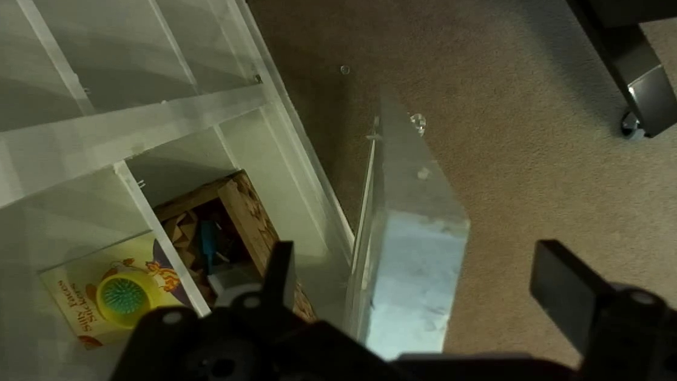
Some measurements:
From the camera's viewpoint, is the point at (435, 238) closer in than the point at (656, 43)? Return a boolean.
true
From the camera's viewpoint, is the point at (660, 255) closer in than the point at (77, 285)? Return a boolean.
false
From the camera's viewpoint, is the point at (387, 82) closer in than the point at (446, 210)? Return a boolean.
false
Does the point at (10, 156) lie beyond 0.1 m of the camera? Return a boolean.
true
Give an estimate of the distance between the point at (656, 43) and the point at (435, 238). (in metres) No need to be exact.
1.09
What is the direct line distance between the point at (77, 285) and the point at (10, 156) in metres? No need to be exact.
0.22
